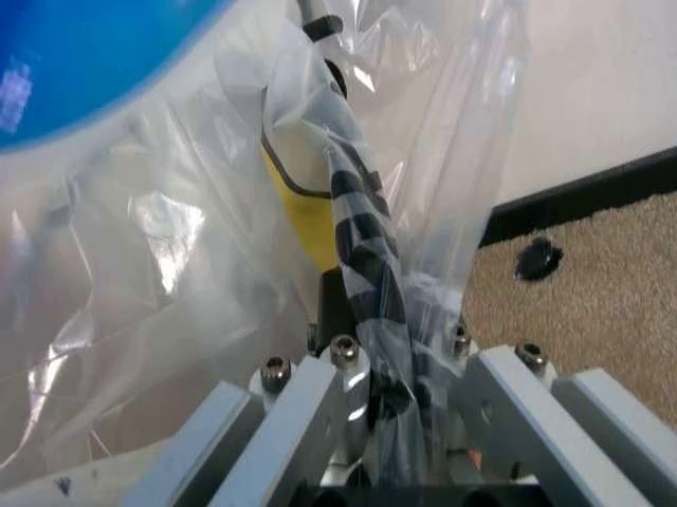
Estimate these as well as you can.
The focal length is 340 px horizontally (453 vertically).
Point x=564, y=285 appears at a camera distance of 42.4 centimeters.
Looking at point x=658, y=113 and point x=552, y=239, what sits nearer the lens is point x=658, y=113.
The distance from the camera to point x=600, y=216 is 44.1 centimeters.
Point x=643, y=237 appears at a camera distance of 40.4 centimeters.
